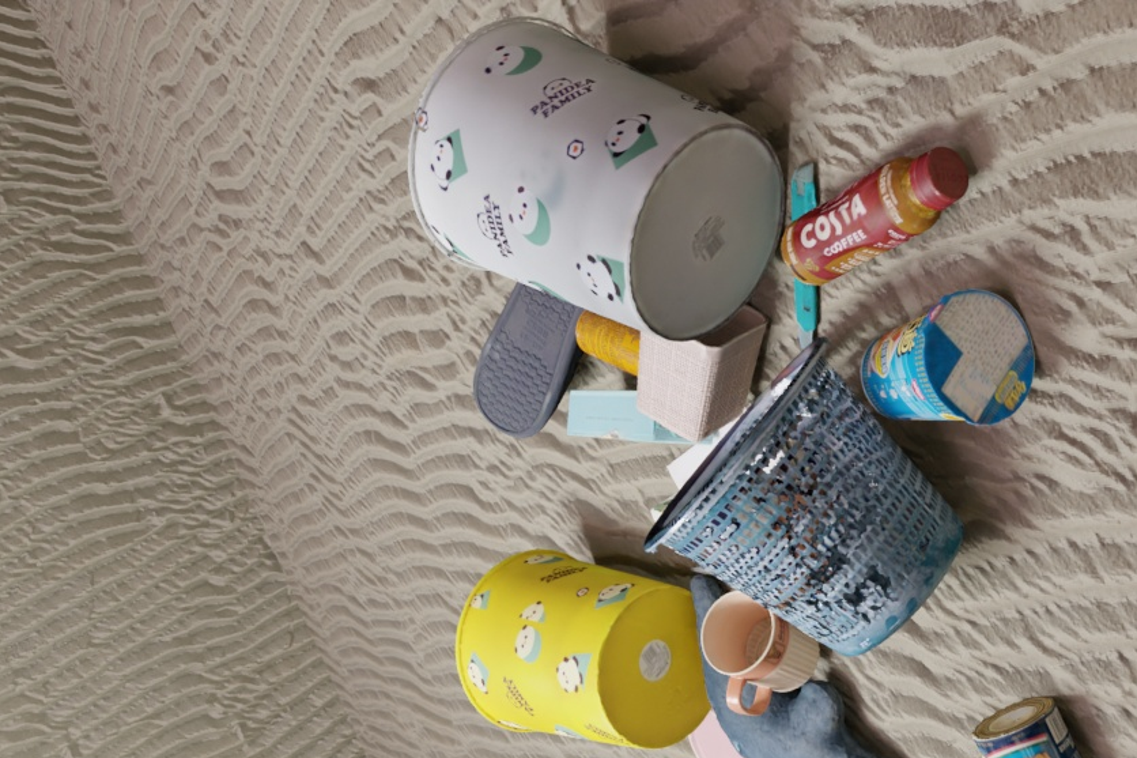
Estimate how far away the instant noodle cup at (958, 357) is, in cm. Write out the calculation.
Edges: (862, 359), (1035, 359)
Physical span ≈ 13.0 cm
Span in the image = 1035 − 862 = 173 px
Focal length ≈ 1250 px
Depth = focal length × physical span ÷ span in the image = 1250 × 13.0 ÷ 173 = 93.9 cm
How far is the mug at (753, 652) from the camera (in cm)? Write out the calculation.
Edges: (723, 594), (790, 691)
Physical span ≈ 11.8 cm
Span in the image = √((790 − 723)² + (691 − 594)²) = 118 px
Depth = focal length × physical span ÷ span in the image = 1250 × 11.8 ÷ 118 = 125.0 cm
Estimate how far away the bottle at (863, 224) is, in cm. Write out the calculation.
Edges: (791, 269), (964, 160)
Physical span ≈ 15.4 cm
Span in the image = √((964 − 791)² + (269 − 160)²) = 204 px
Depth = focal length × physical span ÷ span in the image = 1250 × 15.4 ÷ 204 = 94.4 cm
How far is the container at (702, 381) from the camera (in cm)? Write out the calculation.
Edges: (639, 410), (766, 318)
Physical span ≈ 14.4 cm
Span in the image = √((766 − 639)² + (410 − 318)²) = 157 px
Depth = focal length × physical span ÷ span in the image = 1250 × 14.4 ÷ 157 = 114.6 cm
